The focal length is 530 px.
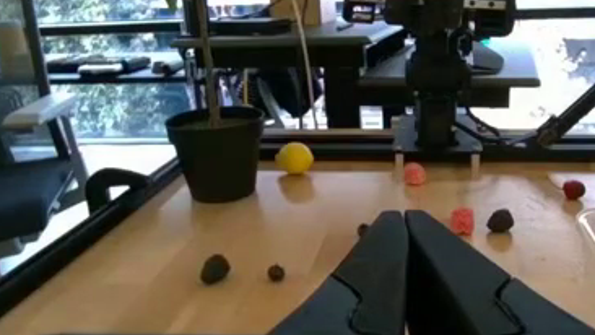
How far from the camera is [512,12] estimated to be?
552 mm

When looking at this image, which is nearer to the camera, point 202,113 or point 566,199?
point 566,199

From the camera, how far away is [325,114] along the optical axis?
1.128 m

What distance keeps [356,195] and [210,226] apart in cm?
18.5

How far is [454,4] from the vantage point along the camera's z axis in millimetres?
555

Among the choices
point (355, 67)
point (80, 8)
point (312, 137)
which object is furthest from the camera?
point (80, 8)

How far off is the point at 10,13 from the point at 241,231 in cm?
155.1

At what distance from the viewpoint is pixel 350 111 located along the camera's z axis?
1.109m

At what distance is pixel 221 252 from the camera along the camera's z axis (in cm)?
56.0

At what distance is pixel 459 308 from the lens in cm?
6.8

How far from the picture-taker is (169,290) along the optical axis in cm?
50.0

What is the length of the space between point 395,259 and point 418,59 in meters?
0.662

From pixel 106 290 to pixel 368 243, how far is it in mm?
470

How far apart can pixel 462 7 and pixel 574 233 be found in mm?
273

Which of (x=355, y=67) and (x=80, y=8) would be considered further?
(x=80, y=8)

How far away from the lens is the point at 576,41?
10.072ft

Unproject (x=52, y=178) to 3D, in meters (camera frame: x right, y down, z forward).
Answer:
(-0.745, 0.030, 1.712)

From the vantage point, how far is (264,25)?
116.5 cm

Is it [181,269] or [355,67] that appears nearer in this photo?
[181,269]

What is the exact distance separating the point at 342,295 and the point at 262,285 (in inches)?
17.18

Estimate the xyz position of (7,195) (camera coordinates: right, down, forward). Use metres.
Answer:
(-0.815, 0.078, 1.592)

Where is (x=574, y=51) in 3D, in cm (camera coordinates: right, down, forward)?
(173.9, -72.7, 308.9)

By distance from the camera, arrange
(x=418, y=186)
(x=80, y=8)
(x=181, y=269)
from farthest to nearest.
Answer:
(x=80, y=8) > (x=418, y=186) > (x=181, y=269)
